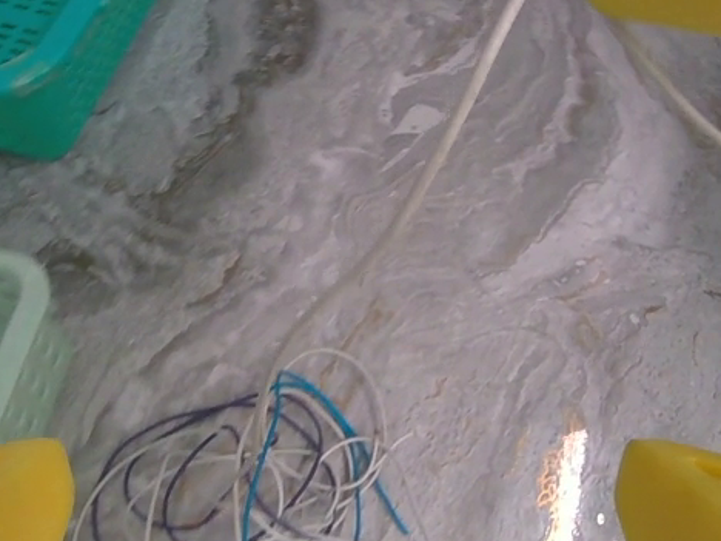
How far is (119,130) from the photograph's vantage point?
0.349 meters

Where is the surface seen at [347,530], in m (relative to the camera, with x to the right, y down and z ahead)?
(-0.006, 0.117, 0.276)

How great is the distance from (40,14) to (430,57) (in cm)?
25.6

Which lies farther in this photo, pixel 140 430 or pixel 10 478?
pixel 140 430

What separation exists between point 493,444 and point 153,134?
0.255 meters

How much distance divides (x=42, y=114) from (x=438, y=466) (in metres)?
0.254

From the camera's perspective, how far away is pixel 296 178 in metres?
0.350

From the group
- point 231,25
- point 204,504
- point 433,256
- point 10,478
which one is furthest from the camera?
point 231,25

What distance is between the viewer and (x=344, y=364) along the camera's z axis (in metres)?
0.307

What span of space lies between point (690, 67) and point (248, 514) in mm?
409

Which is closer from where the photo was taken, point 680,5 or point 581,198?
point 680,5

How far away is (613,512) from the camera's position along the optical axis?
0.964ft

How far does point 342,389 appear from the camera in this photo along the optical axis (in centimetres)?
30.2

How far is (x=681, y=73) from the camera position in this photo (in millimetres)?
424

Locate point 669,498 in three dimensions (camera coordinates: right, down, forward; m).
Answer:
(0.041, 0.031, 0.083)

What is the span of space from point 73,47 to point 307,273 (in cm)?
15.5

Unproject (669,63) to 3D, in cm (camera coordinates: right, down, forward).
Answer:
(21.7, -14.5, 42.6)

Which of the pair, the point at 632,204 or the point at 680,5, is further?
the point at 632,204

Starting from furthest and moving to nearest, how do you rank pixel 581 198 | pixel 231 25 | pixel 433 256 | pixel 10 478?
pixel 231 25 → pixel 581 198 → pixel 433 256 → pixel 10 478

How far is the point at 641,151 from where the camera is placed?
38.9cm

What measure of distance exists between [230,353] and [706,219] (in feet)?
0.961

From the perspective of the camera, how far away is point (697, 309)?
34.6 cm

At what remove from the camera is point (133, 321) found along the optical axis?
0.993ft
